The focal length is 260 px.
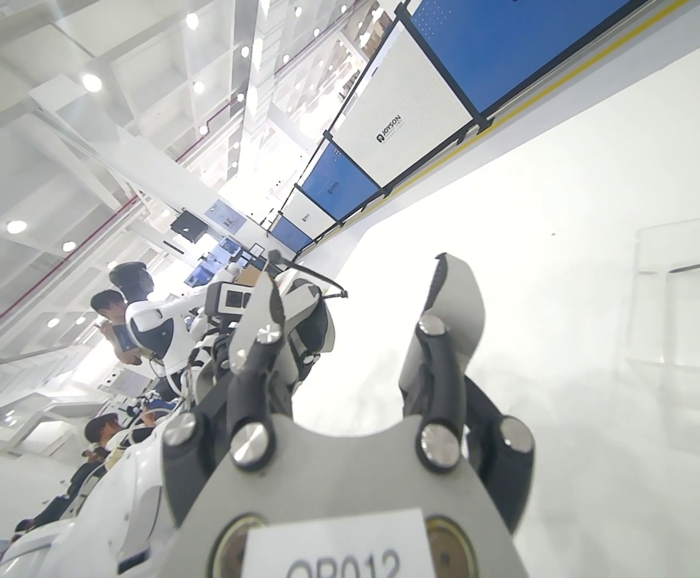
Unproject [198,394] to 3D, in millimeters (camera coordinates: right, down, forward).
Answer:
(-121, 91, 188)

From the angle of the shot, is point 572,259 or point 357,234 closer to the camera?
point 572,259

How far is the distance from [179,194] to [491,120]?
4.79 metres

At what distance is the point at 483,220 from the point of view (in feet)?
1.16

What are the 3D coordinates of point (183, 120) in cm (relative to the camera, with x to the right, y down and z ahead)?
(-344.2, -313.6, 489.2)

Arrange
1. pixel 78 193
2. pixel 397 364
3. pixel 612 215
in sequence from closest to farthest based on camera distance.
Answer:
pixel 612 215 → pixel 397 364 → pixel 78 193

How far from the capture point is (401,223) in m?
0.59

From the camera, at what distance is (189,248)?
4.75m

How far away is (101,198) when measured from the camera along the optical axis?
4.26m

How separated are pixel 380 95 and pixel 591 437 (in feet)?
8.73

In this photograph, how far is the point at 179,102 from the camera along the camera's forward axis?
15.333 ft

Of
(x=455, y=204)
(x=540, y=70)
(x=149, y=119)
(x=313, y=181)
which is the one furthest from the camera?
(x=149, y=119)

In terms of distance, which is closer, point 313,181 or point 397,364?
point 397,364

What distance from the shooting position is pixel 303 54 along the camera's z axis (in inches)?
208.82

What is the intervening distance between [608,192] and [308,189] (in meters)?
3.65

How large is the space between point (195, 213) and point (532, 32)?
496.1 centimetres

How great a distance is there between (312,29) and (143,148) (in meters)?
4.21

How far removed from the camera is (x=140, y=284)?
1508mm

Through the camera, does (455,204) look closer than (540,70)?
Yes

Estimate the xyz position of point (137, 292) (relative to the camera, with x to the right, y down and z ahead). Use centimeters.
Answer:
(-134.3, 9.5, 150.0)

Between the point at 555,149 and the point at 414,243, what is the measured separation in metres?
0.24

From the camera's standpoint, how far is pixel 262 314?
0.09m

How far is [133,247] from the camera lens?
495.4 centimetres
